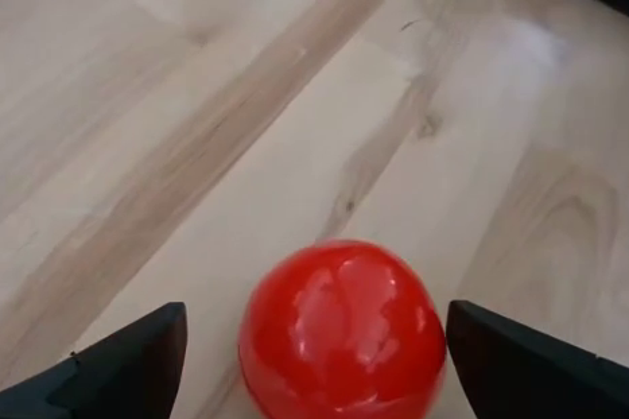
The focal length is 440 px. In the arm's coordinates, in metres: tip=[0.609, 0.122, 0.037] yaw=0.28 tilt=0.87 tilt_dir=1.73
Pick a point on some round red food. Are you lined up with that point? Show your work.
Round red food: pixel (342, 345)
Spot straight below the gripper: (316, 317)
Gap right in the image ≈ 0.003 m
Gap up in the image ≈ -0.010 m
Image right, in the arm's axes = (cos(yaw), sin(yaw)) = (cos(0.28), sin(0.28)) = (0.961, 0.276)
Image up, in the arm's axes = (-sin(yaw), cos(yaw)) = (-0.276, 0.961)
Move = gap right · image right + gap up · image up = 0.003 · (0.961, 0.276) + (-0.010) · (-0.276, 0.961) = (0.006, -0.009) m
Target = tip + move = (0.609, 0.122) + (0.006, -0.009) = (0.615, 0.113) m
Distance to move = √(0.006² + (-0.009)²) = 0.011 m
Lined up (within 0.02 m)? 0.011 < 0.02, so yes
